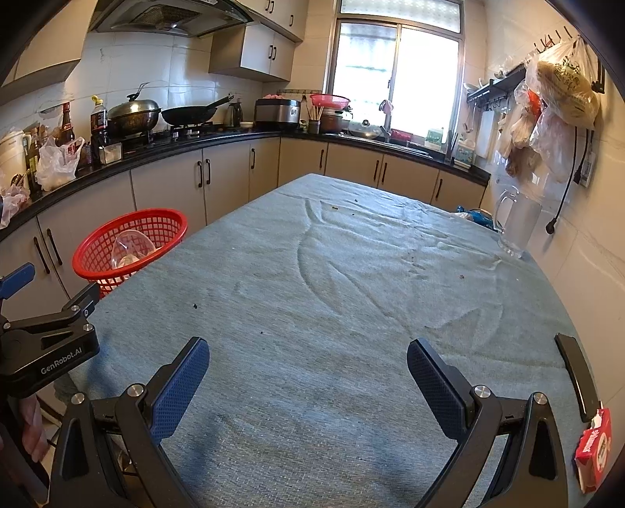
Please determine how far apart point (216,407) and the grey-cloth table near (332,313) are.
5.4 inches
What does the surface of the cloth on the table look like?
It is a greyish-blue cloth with wrinkles, creases and a few small dark specks.
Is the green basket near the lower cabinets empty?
The basket near the lower cabinets is red, not green, and it has a clear plastic bag in it.
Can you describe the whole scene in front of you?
I'm looking across a large cloth-covered table in a kitchen with beige cabinets and a dark countertop. Pans sit on the stove under a range hood at the left, and a bright window is above the sink at the back. Plastic bags hang from a rack on the right wall, and a clear pitcher stands on the table's right side.
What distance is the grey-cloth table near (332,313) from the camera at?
9.0 inches
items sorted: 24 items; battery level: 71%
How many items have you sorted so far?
24 items
